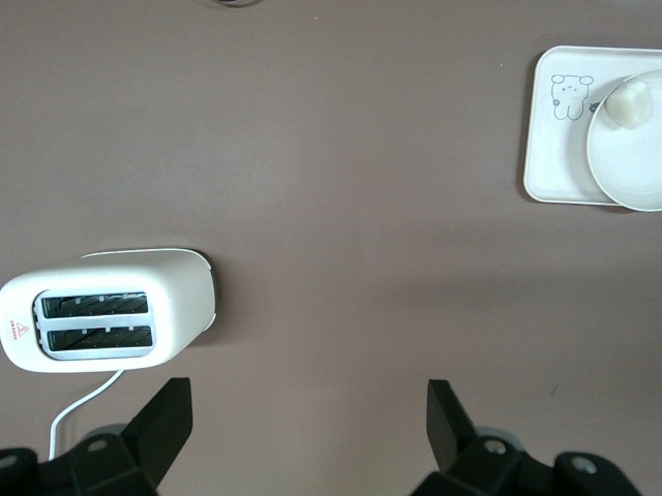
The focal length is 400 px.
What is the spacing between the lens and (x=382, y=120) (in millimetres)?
588

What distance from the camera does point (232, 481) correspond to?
66.4 centimetres

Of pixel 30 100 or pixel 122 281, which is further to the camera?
pixel 30 100

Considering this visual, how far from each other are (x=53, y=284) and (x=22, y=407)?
32.4 centimetres

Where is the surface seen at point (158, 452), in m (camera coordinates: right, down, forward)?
(-0.054, 0.062, 0.123)

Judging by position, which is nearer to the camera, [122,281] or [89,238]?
[122,281]

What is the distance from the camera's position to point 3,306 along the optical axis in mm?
475

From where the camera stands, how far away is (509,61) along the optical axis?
1.887 ft

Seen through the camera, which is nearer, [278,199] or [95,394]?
[278,199]

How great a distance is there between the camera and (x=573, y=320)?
0.62 metres

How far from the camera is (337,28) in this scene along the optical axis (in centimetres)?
57.2

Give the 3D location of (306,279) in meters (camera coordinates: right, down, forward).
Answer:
(-0.042, 0.042, 0.620)

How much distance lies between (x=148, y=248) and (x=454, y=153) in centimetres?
48.7

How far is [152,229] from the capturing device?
0.61 meters

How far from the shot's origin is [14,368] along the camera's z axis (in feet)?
2.11

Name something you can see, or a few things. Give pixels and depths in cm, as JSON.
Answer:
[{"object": "tray", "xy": [548, 155], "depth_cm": 58.7}]

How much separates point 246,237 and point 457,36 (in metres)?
0.42

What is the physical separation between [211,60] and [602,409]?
0.81m
